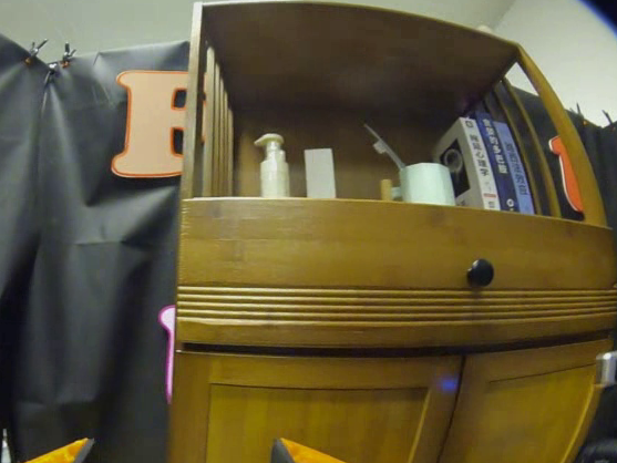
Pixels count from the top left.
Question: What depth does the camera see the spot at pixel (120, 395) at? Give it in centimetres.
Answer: It's roughly 55.8 cm from the lens.

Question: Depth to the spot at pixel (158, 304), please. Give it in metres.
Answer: 0.618 m or so.

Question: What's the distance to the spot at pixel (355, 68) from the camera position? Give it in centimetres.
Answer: Looks like 61.6 cm.

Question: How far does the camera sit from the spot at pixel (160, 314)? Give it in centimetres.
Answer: It's about 61.3 cm away.

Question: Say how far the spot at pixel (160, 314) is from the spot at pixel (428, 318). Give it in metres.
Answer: Roughly 0.516 m.

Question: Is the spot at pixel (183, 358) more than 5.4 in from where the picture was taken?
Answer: Yes.

